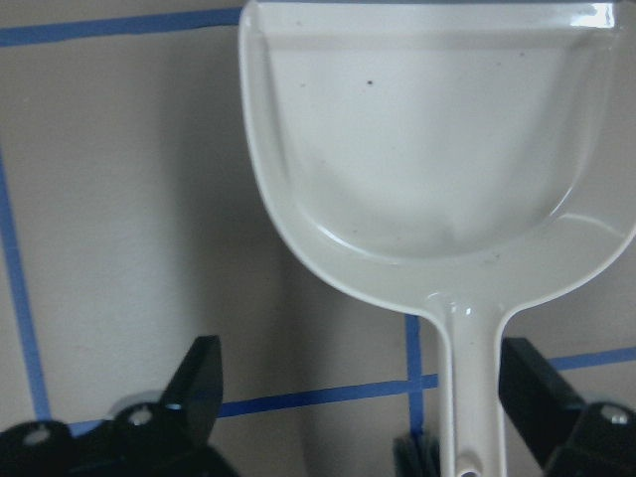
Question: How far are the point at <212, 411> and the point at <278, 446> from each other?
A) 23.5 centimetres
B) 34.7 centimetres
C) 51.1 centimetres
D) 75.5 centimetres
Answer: A

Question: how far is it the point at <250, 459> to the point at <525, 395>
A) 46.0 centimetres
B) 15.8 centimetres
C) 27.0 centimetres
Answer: C

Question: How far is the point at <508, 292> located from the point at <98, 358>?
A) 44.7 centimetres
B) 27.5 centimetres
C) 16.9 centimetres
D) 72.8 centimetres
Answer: B

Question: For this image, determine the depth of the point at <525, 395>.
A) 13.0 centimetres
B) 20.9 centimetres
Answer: A

